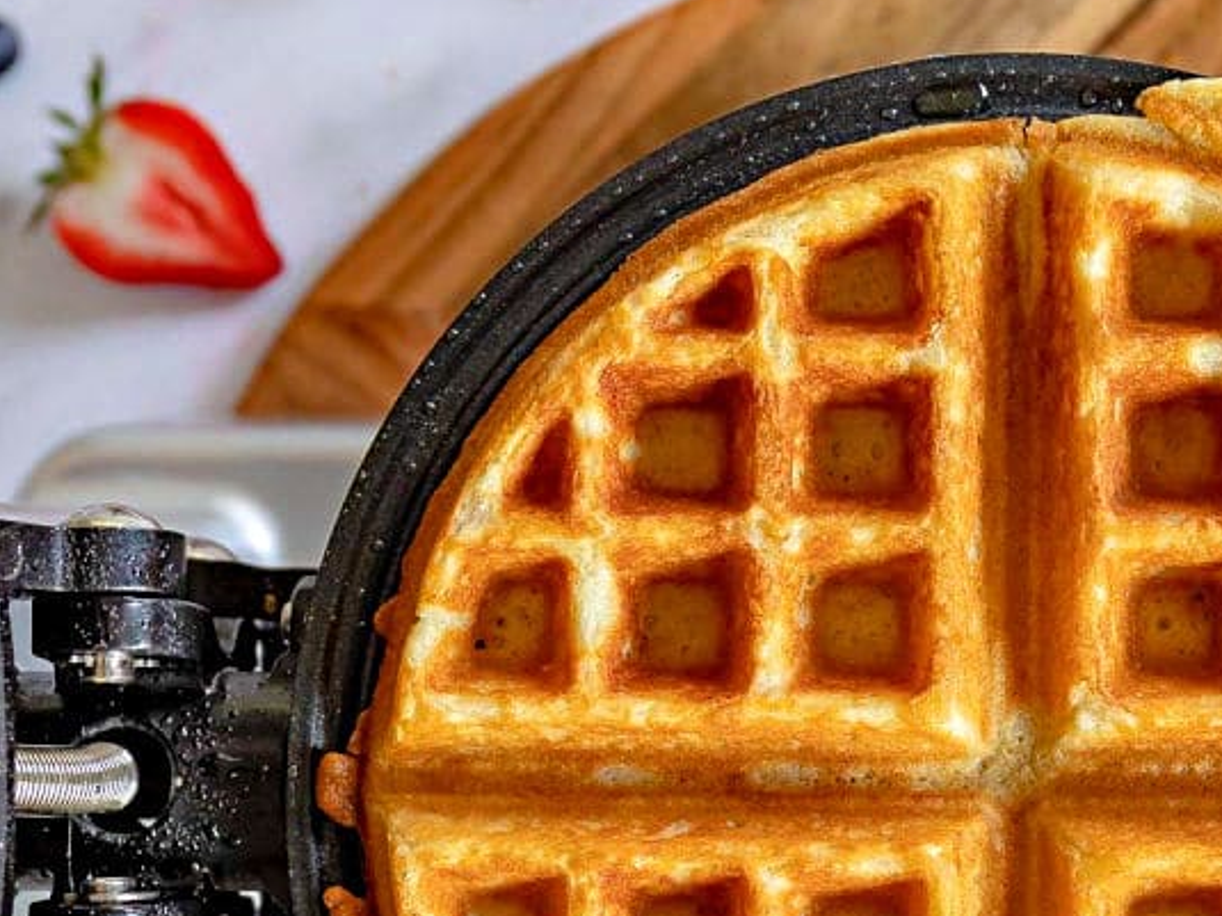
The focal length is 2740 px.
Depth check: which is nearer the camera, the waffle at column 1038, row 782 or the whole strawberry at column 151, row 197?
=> the waffle
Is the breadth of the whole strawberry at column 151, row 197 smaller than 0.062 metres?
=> yes
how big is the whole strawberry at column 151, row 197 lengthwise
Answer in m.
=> 0.043 metres
